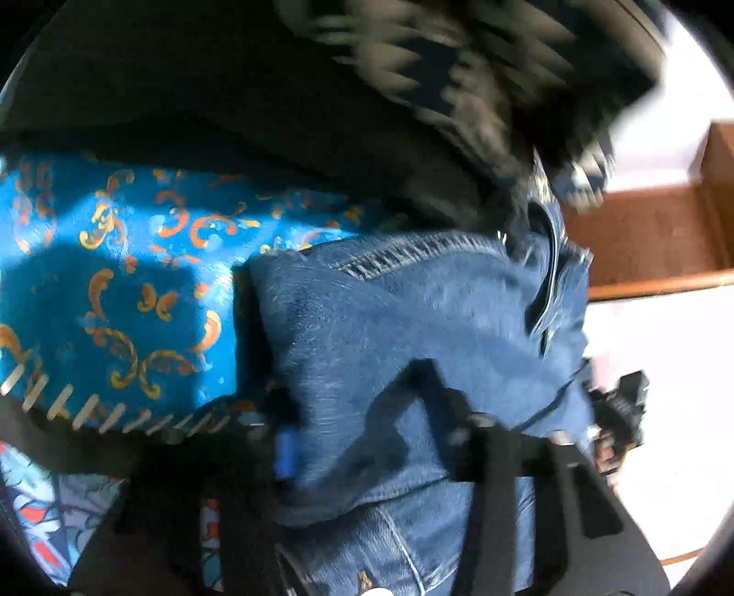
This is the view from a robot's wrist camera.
Please tell me whether the denim jacket at pixel (413,312) or the surface at (318,413) is farther from the camera.

denim jacket at pixel (413,312)

Can you tell how far the surface at (372,441) is from the camera in centimeters? Number only.

9.0

Is the surface at (410,473) further back in the scene than the surface at (151,302)? (Y/N)

Y

What's the distance between the denim jacket at pixel (413,312) and the surface at (372,441) in centimeters? Number only.

5.7

